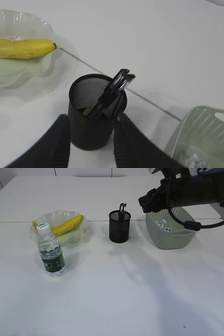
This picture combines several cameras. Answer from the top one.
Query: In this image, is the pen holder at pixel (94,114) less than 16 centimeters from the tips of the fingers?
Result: no
